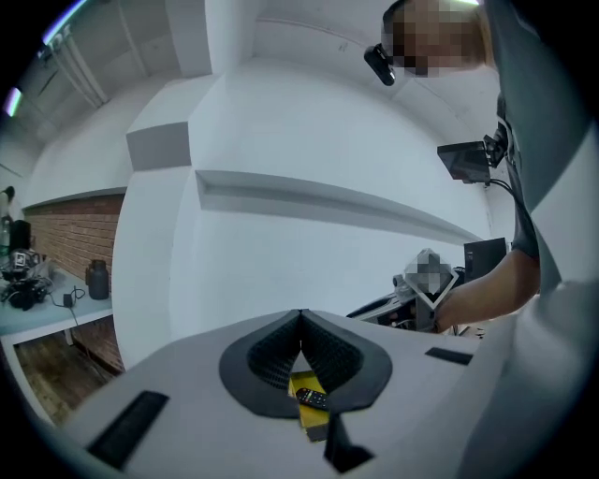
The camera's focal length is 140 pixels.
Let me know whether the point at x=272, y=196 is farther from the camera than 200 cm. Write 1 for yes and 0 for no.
0
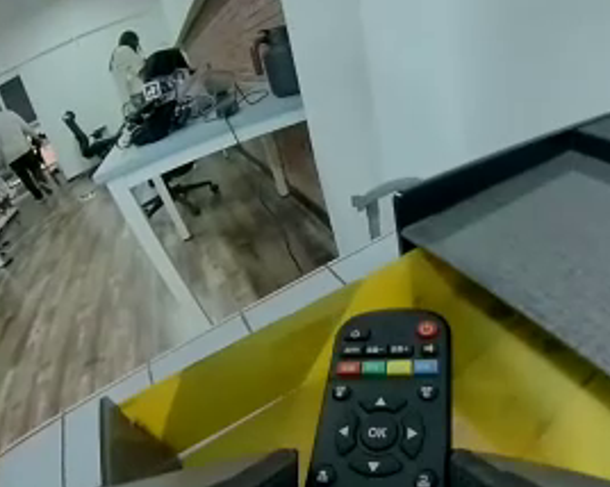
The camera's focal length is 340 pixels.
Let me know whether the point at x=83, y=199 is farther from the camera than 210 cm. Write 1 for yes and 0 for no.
1
